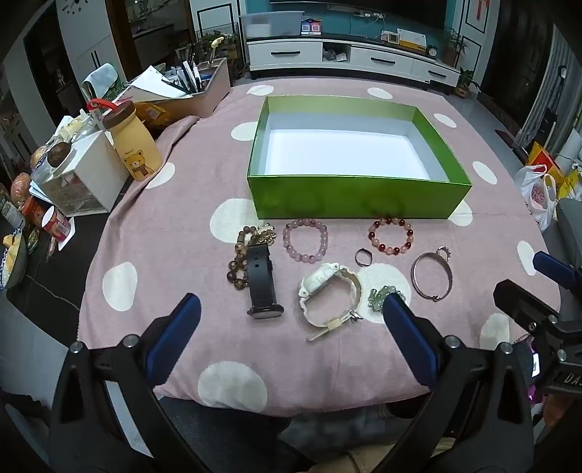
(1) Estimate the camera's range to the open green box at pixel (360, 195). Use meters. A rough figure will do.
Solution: about 0.24 m
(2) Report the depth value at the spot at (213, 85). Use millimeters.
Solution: about 412 mm
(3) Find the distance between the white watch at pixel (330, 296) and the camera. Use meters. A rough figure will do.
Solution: about 0.22 m
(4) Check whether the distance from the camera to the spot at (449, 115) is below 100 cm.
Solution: yes
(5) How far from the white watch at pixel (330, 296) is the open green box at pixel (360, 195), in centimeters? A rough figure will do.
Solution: about 11 cm
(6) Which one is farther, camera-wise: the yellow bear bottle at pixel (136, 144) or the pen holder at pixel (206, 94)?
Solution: the pen holder
